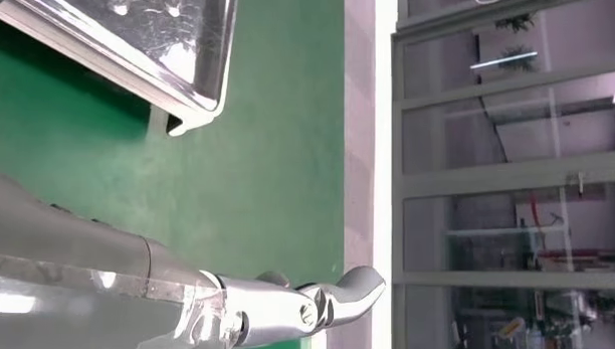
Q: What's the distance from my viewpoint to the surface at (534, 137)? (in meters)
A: About 2.575 m
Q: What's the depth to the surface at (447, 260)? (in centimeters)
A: About 255.5 cm
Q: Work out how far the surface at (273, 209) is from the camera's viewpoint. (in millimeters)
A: About 527 mm
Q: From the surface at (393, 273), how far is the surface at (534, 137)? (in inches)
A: About 43.7 in
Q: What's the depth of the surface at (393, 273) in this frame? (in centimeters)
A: About 254.0 cm
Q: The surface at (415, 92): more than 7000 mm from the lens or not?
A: No
